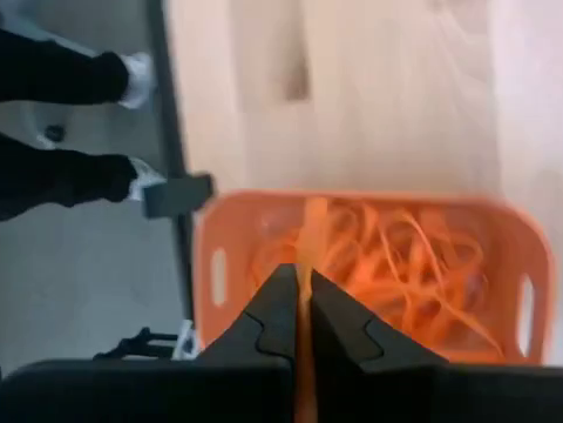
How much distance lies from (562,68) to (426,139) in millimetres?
66

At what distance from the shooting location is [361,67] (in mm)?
215

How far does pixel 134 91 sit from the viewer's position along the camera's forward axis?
1124mm

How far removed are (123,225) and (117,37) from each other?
2.041 ft

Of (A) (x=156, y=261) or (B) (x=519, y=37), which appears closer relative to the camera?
(B) (x=519, y=37)

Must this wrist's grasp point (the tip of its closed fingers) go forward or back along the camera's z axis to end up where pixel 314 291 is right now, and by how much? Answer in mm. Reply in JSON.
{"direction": "back", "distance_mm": 23}

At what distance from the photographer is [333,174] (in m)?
0.23

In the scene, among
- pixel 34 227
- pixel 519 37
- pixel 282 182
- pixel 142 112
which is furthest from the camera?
pixel 34 227

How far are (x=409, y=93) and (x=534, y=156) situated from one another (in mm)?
69

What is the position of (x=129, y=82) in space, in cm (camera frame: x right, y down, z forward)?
(-45.0, -38.0, 110.4)

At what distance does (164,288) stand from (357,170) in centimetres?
118.6

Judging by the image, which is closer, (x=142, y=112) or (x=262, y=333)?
(x=262, y=333)

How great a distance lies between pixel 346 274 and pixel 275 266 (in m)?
0.05

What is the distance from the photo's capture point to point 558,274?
0.20 metres

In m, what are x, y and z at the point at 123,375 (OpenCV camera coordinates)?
(-0.015, 0.015, 0.034)

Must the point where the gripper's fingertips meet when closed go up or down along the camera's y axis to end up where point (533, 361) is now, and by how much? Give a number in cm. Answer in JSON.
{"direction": "down", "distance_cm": 4.1}

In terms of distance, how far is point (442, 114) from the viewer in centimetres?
20.5

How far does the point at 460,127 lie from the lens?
0.20 m

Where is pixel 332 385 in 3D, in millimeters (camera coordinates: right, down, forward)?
(9, 32, 71)

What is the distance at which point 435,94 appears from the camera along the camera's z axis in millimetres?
205

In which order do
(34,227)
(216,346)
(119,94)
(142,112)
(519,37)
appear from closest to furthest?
(216,346) → (519,37) → (119,94) → (142,112) → (34,227)

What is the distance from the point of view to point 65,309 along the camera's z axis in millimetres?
1477

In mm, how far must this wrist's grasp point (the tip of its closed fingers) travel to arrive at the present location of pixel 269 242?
132

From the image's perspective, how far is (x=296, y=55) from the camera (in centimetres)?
22.6

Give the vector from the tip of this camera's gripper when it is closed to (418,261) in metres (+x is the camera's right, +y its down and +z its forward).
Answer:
(0.063, 0.006, 0.085)

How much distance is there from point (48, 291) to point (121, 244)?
0.46 meters

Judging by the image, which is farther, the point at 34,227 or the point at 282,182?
the point at 34,227
